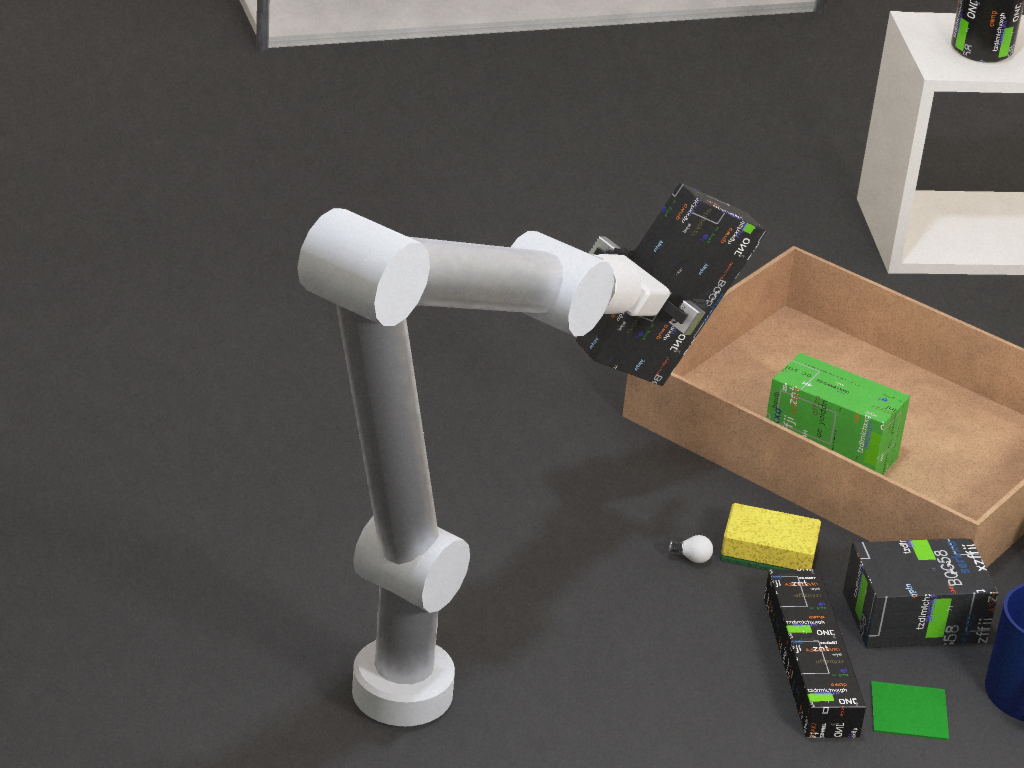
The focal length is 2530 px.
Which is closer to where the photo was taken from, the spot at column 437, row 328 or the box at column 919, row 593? the box at column 919, row 593
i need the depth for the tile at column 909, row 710 2.22 m
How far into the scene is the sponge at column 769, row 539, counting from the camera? 2.36 m
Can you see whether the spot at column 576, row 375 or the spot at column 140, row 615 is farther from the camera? the spot at column 576, row 375
